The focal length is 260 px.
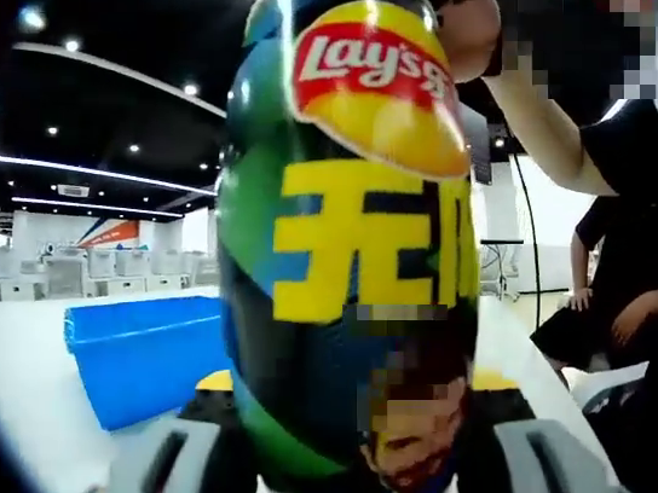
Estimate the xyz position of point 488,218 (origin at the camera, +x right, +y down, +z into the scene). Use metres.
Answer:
(2.979, -0.550, 4.115)

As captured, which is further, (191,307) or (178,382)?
(191,307)

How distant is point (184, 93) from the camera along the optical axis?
210.6cm

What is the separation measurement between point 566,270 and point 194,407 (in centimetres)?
546.1

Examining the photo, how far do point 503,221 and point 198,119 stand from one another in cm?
548.1

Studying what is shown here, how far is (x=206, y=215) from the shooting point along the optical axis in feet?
19.874

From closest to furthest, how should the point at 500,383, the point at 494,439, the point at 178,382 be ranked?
the point at 494,439 → the point at 500,383 → the point at 178,382

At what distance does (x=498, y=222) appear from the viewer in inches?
157.94

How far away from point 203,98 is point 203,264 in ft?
6.923

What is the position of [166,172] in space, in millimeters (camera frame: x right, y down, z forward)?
(-3517, -1562, 4472)

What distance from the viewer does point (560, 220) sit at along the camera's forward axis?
10.947 feet

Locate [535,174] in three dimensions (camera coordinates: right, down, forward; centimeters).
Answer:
(400.3, -145.6, 364.6)

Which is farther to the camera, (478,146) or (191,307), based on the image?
(478,146)

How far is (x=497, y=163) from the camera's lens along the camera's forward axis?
4058 mm

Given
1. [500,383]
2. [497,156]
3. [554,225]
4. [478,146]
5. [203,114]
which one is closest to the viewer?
[500,383]

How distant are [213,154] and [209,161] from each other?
1.059 feet

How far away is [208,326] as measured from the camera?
20.7cm

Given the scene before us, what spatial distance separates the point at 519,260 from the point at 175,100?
600.8cm

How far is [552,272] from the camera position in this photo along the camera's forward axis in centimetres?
336.3

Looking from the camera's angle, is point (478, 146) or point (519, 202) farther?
point (519, 202)

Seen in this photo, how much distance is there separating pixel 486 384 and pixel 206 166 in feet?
18.225

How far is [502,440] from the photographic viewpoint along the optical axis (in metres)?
0.040

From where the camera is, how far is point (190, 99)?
7.337ft
